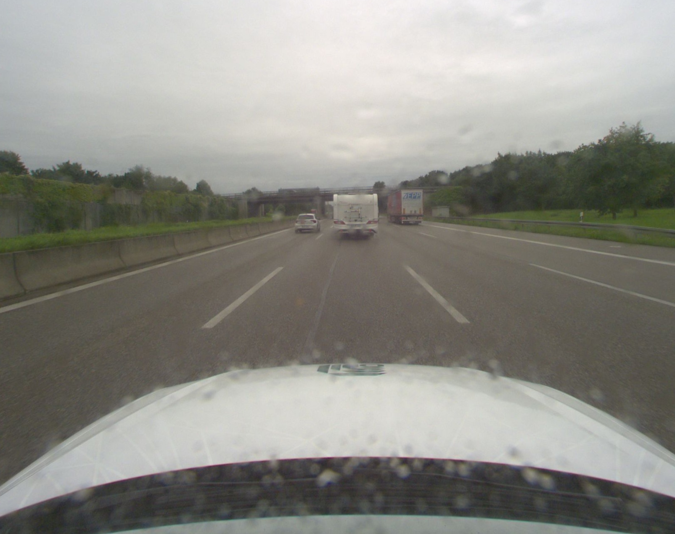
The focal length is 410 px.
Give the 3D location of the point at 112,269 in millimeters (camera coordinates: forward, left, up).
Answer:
(10996, 5906, -20)

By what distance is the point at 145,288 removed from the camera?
341 inches

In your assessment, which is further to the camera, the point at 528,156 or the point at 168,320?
the point at 528,156

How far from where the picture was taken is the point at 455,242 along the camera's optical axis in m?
19.4

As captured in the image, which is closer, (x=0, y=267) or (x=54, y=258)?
(x=0, y=267)

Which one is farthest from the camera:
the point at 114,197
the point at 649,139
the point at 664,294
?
the point at 114,197

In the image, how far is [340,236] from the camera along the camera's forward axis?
69.1ft

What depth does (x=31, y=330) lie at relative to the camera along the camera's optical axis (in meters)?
5.64

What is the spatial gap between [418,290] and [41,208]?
47.6 m

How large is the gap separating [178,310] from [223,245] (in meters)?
13.3

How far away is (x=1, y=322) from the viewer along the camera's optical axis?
5.98m

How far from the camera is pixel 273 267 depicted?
1170cm

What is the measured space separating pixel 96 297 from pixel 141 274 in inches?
109

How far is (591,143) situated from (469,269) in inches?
1335

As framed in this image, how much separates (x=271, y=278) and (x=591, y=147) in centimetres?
3726

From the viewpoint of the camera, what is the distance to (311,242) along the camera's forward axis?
21048 mm

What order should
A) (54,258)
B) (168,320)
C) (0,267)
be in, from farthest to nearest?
(54,258) > (0,267) > (168,320)

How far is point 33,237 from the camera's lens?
10.6 m

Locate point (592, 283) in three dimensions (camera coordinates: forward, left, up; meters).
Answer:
(8.28, -5.18, -0.31)

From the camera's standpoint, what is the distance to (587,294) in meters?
7.26

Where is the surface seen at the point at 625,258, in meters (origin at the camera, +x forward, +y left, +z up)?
(12.19, -8.68, 0.27)

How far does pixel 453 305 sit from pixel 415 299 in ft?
2.75

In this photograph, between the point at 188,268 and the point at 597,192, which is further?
the point at 597,192
